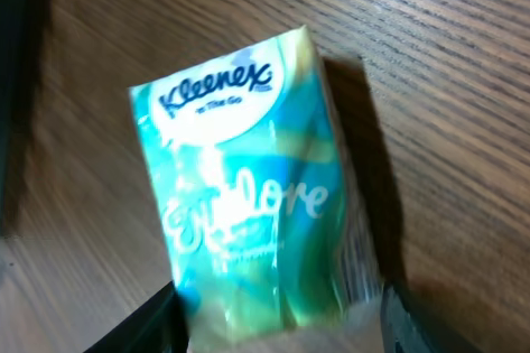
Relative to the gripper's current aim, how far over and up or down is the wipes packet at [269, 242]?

0.1 inches left, then 0.9 inches up

